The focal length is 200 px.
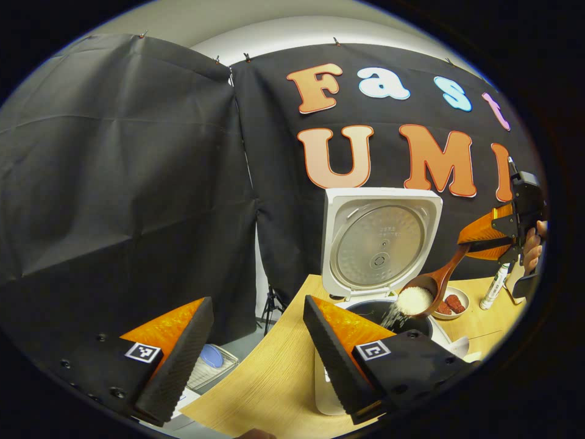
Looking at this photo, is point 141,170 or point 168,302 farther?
point 168,302

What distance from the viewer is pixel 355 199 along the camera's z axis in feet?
0.946

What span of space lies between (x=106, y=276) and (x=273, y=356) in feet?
1.610

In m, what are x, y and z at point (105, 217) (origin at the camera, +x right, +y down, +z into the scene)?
(-0.462, -0.008, 0.319)

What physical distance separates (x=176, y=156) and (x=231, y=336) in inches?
45.90

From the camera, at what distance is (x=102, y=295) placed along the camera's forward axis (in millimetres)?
294

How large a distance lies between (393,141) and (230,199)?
739 millimetres

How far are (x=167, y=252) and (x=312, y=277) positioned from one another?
56.6 cm

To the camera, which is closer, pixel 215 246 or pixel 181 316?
pixel 181 316

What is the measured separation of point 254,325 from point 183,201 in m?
1.103

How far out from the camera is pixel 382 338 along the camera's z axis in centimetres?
8.0

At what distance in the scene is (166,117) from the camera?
1.533ft

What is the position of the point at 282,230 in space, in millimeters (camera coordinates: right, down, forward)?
(-51, 62, 991)

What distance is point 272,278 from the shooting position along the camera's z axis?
3.456 feet

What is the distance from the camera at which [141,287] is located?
415 millimetres

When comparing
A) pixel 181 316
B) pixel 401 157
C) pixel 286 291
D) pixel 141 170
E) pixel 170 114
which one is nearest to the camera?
pixel 181 316

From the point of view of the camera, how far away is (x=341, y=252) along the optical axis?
1.089ft

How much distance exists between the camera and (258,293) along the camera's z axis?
111.6 centimetres

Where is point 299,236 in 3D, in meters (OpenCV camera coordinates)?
(0.038, 0.101, 1.003)

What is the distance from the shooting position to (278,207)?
960 mm

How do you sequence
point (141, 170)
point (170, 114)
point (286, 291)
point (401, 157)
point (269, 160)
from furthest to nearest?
point (286, 291), point (269, 160), point (401, 157), point (170, 114), point (141, 170)

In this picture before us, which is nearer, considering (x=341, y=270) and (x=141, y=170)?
(x=341, y=270)

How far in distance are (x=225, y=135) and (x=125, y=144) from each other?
0.484 metres
